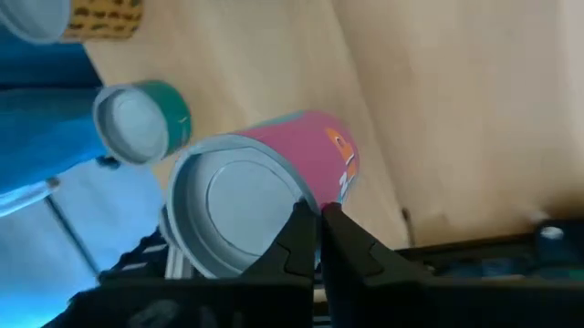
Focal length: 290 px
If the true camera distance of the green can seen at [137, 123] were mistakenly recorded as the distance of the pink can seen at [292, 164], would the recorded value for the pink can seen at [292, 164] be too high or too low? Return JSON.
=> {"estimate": "too high"}
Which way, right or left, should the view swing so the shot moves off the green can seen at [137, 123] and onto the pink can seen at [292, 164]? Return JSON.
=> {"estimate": "right"}
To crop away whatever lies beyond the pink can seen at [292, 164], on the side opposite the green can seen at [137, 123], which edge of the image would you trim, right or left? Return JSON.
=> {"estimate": "right"}
